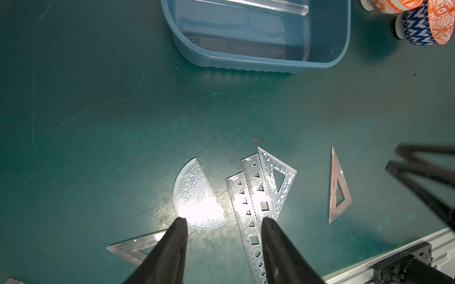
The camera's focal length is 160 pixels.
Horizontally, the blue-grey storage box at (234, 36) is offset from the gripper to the right.
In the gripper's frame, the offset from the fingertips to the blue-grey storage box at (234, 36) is 0.6 inches right, 4.2 inches up and 8.2 inches forward.
